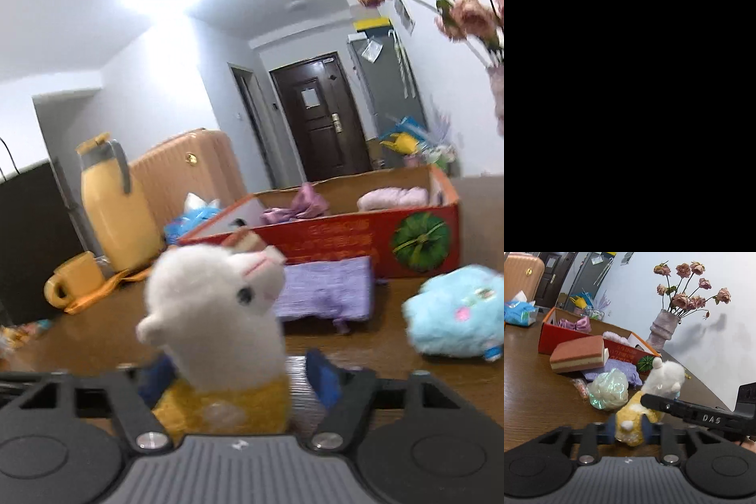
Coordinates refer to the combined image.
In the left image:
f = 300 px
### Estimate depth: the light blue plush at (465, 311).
14.9 cm

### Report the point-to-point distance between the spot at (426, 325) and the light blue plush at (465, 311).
2.9 cm

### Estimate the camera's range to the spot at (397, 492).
3.4 cm

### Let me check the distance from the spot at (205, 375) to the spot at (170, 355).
1.6 cm

